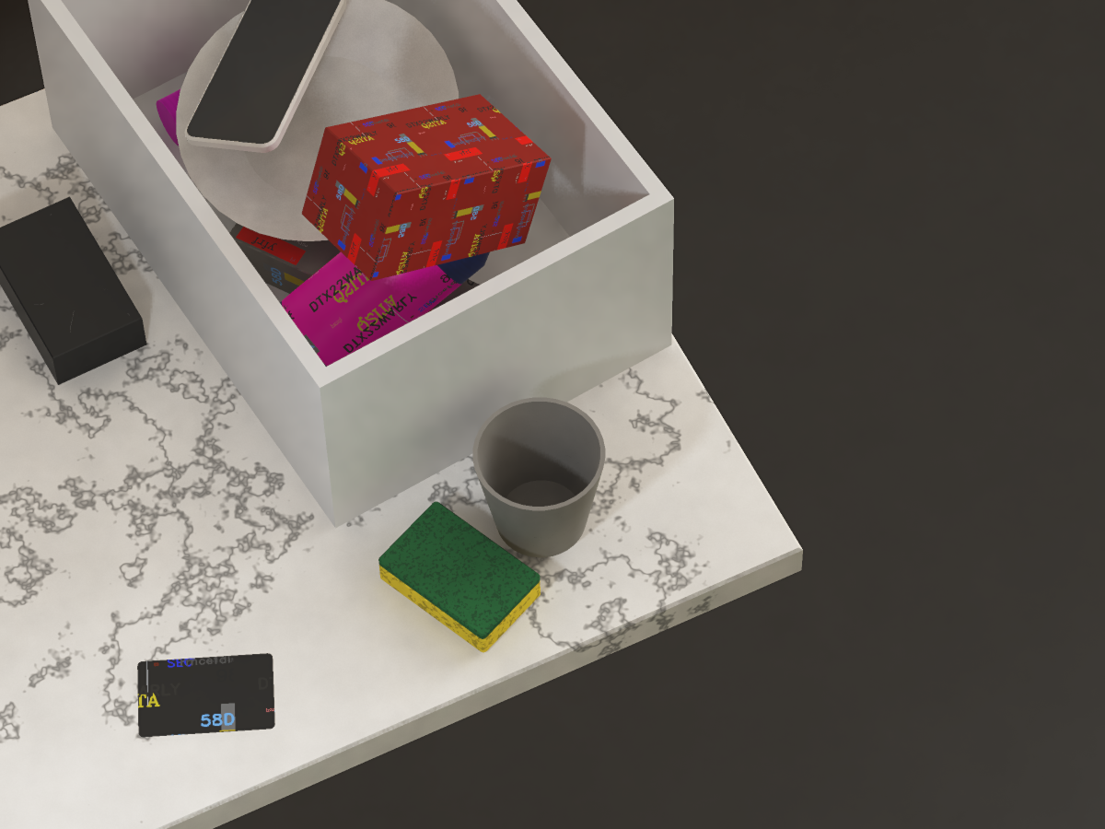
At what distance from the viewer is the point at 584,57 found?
13.297 feet

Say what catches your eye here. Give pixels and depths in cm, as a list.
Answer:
- card (205, 694): 270.1 cm

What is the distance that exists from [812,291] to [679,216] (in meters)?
0.15

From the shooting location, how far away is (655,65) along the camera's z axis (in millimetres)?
4047

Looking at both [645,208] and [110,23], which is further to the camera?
[110,23]

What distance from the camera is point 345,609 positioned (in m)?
2.73

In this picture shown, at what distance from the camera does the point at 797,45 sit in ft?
13.31

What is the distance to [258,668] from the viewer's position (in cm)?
271.1

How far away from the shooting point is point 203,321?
2814 mm

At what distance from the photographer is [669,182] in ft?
13.04

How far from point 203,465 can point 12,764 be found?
0.802 ft

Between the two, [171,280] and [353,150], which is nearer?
[353,150]

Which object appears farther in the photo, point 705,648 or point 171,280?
point 705,648

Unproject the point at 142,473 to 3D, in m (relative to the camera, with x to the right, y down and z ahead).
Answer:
(-0.268, 0.039, 2.789)

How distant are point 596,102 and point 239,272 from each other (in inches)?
10.14

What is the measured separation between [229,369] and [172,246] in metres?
0.09

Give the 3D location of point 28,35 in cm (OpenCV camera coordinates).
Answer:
(-50.0, -36.2, 407.6)

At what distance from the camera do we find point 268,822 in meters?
3.63
